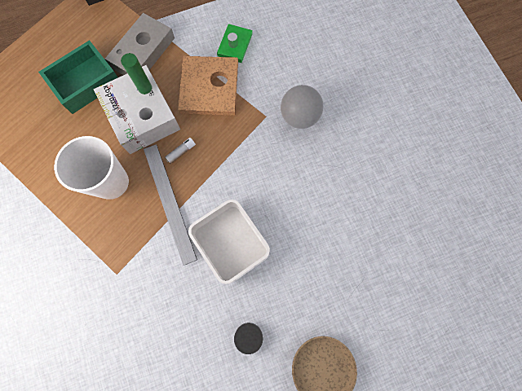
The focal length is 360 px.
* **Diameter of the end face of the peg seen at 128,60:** 2 centimetres
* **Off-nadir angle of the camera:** 14 degrees
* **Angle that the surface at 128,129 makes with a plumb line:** 90 degrees
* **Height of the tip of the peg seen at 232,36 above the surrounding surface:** 2 centimetres
